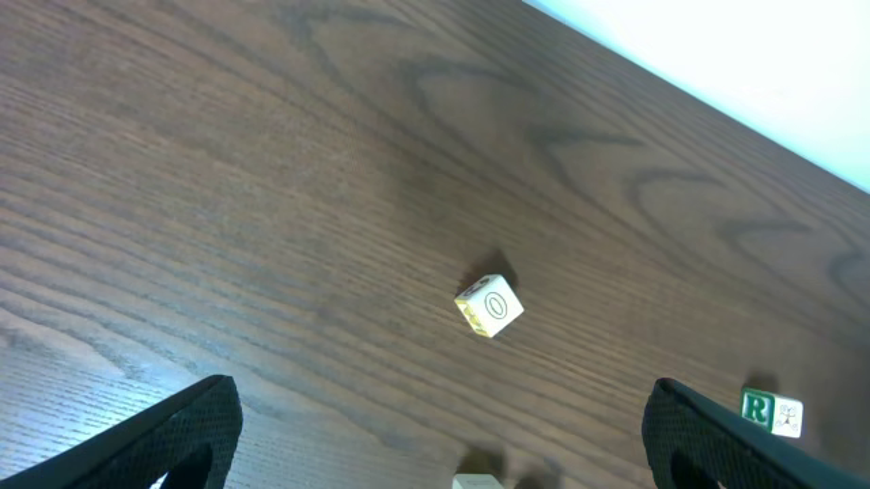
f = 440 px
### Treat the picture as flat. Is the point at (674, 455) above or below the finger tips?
below

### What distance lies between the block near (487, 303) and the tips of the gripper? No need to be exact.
8 inches

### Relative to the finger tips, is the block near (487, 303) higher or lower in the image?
higher

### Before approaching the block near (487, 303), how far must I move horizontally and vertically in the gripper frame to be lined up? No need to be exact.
1 inch to the right and 4 inches down

